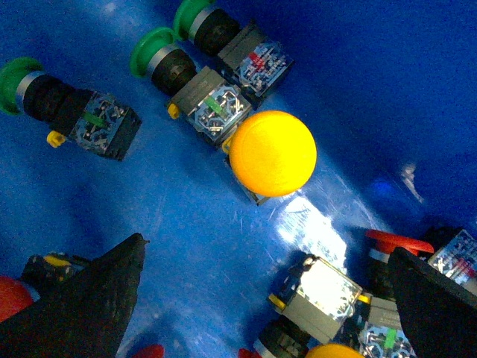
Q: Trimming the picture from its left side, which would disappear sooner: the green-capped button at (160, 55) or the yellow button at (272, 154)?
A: the green-capped button
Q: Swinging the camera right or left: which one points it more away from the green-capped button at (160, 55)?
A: right
